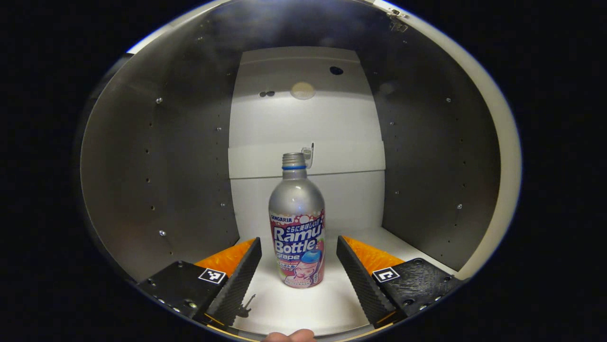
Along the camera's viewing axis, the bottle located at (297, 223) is 13.0 cm out.
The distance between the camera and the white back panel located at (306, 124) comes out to 28.8 cm.
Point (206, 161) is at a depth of 20.0 cm.
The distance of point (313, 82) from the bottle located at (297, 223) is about 33.2 cm.
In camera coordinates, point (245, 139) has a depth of 28.4 cm.
